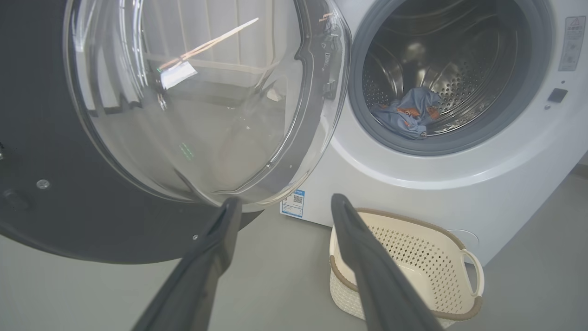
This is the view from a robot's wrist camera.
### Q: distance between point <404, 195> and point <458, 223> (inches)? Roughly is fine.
Approximately 6 inches

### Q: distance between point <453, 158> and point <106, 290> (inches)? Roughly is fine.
Approximately 31 inches

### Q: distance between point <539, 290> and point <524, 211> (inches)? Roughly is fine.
Approximately 10 inches

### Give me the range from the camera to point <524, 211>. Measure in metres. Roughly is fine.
Approximately 0.47 metres

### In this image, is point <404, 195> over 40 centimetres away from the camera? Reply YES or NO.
YES

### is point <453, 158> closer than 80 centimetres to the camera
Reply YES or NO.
YES

